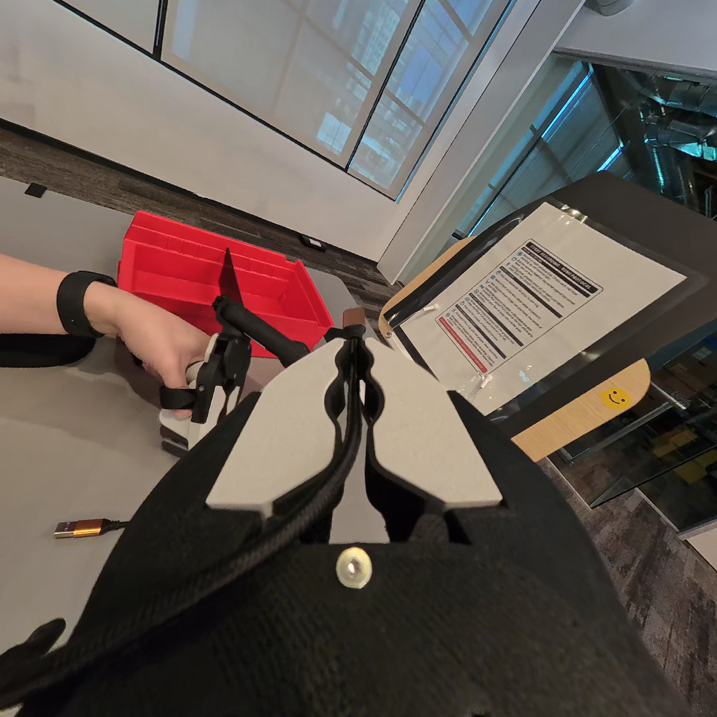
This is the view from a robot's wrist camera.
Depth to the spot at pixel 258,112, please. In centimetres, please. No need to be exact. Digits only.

235

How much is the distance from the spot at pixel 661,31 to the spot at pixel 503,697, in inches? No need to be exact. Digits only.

143

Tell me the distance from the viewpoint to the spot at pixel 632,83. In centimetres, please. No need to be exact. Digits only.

277

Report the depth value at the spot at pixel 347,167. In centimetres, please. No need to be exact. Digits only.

293

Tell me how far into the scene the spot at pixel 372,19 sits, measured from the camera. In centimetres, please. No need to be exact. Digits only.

226

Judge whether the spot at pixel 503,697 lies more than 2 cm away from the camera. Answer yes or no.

Yes.

